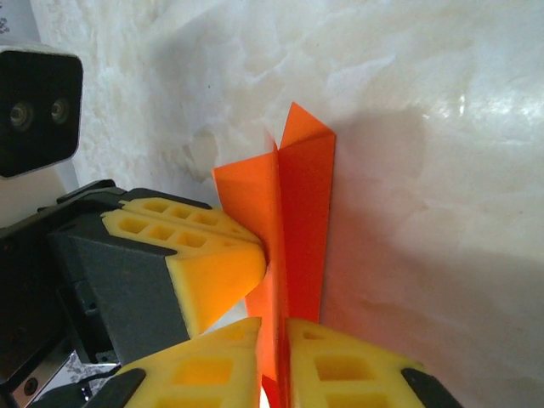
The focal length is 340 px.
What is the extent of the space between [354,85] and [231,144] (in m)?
0.067

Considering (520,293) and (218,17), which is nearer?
(520,293)

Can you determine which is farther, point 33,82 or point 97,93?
point 97,93

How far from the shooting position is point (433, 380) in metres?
0.060

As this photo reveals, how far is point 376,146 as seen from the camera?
0.085 m

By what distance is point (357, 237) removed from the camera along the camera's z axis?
3.85 inches

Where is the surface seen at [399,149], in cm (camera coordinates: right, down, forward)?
(3.1, -1.4, 8.0)

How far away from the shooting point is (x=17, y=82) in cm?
10.9

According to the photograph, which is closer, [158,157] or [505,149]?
[505,149]

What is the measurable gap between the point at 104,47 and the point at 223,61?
180mm

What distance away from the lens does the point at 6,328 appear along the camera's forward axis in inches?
4.21

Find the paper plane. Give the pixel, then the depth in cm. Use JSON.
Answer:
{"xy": [302, 195], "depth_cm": 11.2}

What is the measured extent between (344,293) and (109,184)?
139mm

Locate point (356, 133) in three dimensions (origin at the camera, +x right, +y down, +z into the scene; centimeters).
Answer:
(2.2, -2.0, 8.9)

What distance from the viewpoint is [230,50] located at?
0.408 feet

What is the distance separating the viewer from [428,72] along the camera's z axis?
0.230ft

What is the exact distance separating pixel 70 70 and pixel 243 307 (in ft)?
0.426

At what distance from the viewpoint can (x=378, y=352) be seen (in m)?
0.070
